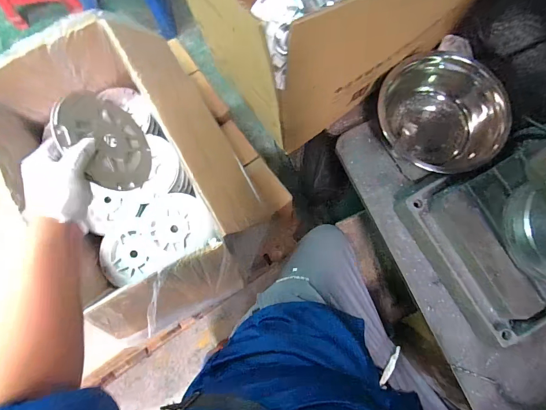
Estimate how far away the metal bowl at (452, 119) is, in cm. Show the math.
Endpoints: (376, 113), (512, 114)
Physical size ≈ 25.6 cm
Apparent size = sqrt((512 - 376)^2 + (114 - 113)^2) = 136 px
Focal length ≈ 320 px
Distance = focal length * physical size / apparent size = 320 * 25.6 / 136 = 60.2 cm
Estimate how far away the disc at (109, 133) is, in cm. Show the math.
Endpoints: (63, 98), (143, 184)
Physical size ≈ 16.4 cm
Apparent size = sqrt((143 - 63)^2 + (184 - 98)^2) = 117 px
Distance = focal length * physical size / apparent size = 320 * 16.4 / 117 = 44.9 cm
